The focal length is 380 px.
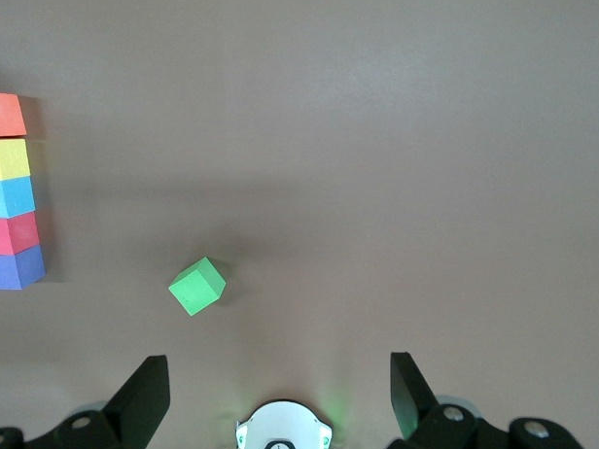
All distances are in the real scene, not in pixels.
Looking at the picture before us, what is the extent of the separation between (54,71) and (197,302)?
0.425 m

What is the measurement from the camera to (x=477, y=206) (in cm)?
62.7

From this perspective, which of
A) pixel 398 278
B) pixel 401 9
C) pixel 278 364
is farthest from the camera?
pixel 278 364

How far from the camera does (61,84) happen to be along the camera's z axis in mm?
587

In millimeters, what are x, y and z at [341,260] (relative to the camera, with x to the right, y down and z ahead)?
(74, 64, 657)

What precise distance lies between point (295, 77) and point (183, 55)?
0.174m

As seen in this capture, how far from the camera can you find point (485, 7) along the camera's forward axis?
547 mm

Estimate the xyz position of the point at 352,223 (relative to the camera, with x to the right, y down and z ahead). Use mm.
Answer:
(90, -2, 639)

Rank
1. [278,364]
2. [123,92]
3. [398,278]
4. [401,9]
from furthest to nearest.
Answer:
1. [278,364]
2. [398,278]
3. [123,92]
4. [401,9]

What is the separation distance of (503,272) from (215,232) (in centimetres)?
51.0

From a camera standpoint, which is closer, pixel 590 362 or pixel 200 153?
pixel 200 153

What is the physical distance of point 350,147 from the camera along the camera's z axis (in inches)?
23.83

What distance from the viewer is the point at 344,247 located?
65.1 cm

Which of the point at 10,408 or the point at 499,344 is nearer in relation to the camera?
the point at 499,344

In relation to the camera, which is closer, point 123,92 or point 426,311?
point 123,92

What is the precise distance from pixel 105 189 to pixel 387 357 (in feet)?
1.919

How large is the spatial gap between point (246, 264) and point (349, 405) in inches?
13.88

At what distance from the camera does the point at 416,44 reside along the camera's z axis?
1.846 feet

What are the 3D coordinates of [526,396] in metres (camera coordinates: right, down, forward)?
(0.445, 0.337, 0.725)

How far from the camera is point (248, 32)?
1.847 ft

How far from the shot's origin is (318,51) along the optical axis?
568 millimetres

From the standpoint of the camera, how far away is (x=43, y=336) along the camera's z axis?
708mm

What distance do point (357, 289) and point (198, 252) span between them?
0.287m
